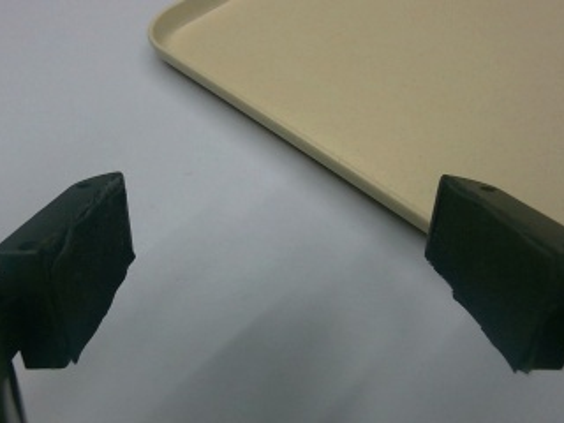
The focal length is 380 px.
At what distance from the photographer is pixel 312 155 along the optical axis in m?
0.168

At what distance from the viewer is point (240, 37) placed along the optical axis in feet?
0.745

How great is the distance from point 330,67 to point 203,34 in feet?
0.278

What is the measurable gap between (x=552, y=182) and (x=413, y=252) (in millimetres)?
63

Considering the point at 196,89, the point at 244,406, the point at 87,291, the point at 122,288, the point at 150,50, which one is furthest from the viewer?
the point at 150,50

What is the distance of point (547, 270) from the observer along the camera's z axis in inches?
2.69

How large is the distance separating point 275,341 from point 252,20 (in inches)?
7.72

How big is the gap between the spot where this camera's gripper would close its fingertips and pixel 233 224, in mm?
52

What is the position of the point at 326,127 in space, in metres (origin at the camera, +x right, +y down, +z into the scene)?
(0.020, -0.039, 0.180)

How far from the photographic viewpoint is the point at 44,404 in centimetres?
12.0

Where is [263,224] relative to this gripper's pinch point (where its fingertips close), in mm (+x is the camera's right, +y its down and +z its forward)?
(-4, 10, 48)

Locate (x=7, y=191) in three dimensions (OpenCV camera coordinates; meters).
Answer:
(-0.132, -0.010, 0.174)

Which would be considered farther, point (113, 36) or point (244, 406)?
point (113, 36)

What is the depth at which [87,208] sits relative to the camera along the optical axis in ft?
0.259

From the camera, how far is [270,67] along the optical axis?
209mm

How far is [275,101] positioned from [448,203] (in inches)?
4.78

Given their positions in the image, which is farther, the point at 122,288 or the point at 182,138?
the point at 182,138

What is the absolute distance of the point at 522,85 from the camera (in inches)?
7.40

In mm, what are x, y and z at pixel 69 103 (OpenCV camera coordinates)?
(-122, -62, 209)

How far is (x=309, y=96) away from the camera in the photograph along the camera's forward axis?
194 mm

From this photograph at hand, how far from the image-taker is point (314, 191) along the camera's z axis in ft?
0.538

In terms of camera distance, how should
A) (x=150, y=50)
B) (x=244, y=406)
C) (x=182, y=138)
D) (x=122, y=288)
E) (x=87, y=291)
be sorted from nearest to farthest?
(x=87, y=291) → (x=244, y=406) → (x=122, y=288) → (x=182, y=138) → (x=150, y=50)

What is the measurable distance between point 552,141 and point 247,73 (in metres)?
0.145

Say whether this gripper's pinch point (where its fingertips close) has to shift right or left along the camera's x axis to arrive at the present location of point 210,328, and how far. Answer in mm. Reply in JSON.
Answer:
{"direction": "left", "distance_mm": 22}

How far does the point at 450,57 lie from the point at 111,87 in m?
0.186

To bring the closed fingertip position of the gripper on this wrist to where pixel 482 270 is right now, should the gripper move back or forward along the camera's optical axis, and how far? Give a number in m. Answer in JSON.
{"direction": "back", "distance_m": 0.024}
